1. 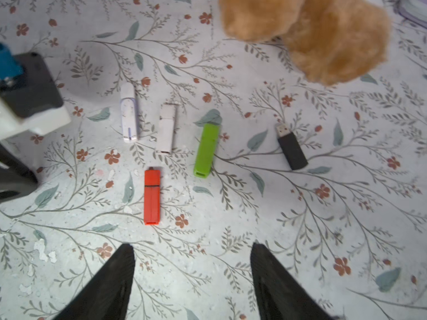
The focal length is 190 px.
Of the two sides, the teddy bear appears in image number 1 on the right.
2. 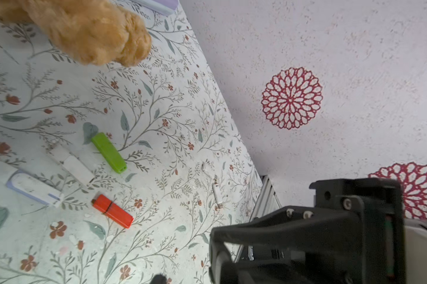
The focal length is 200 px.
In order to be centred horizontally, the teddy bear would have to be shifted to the right.
